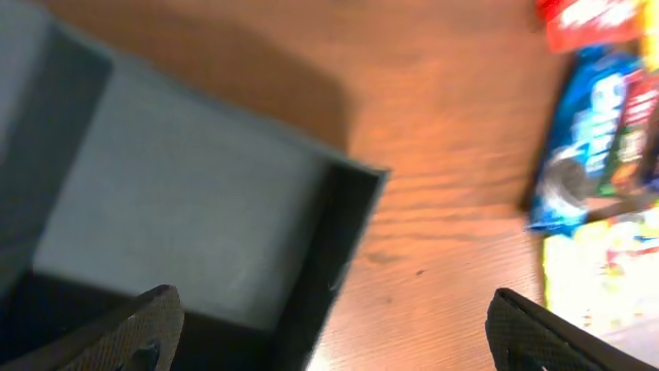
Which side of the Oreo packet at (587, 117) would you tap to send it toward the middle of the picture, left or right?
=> right
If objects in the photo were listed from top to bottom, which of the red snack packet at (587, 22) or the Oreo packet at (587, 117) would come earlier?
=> the red snack packet
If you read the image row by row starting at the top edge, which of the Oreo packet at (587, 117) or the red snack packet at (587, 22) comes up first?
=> the red snack packet
